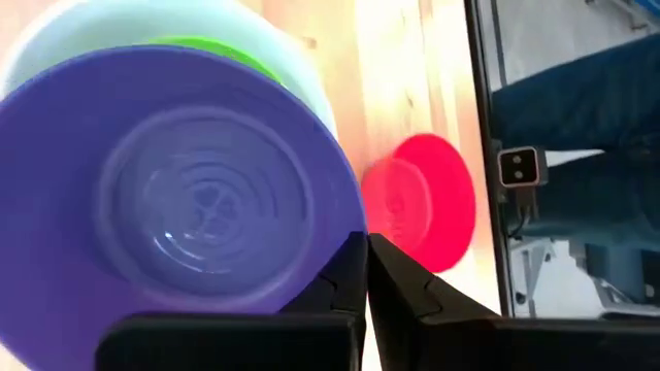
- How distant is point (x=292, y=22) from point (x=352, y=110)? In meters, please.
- 0.092 meters
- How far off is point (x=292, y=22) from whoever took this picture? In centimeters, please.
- 28.6 centimeters
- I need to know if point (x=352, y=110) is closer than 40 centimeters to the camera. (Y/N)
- Y
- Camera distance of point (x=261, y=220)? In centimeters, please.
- 14.8 centimeters
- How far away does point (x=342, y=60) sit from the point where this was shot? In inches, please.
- 12.3 inches
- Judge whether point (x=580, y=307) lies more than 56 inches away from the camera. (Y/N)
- Y
